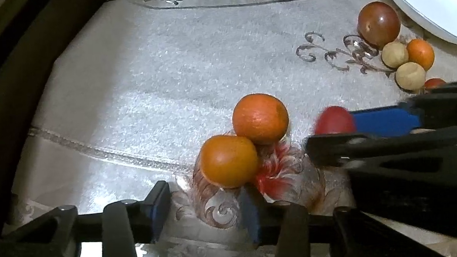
Question: If the orange fruit located at 227,159 and the red tomato located at 336,119 got mixed up and traded places, where would the orange fruit located at 227,159 sit relative to the red tomato located at 336,119 afterward, right or left?
Answer: right

Question: If the arm must grab whichever item is horizontally nearer the right edge of the image, which does it take, the red tomato located at 336,119 or the orange fruit located at 227,159?
Answer: the red tomato

Question: Treating the picture as a map oriented with south at the top, which is further south: the orange fruit located at 227,159 or the red tomato located at 336,119?
Answer: the red tomato

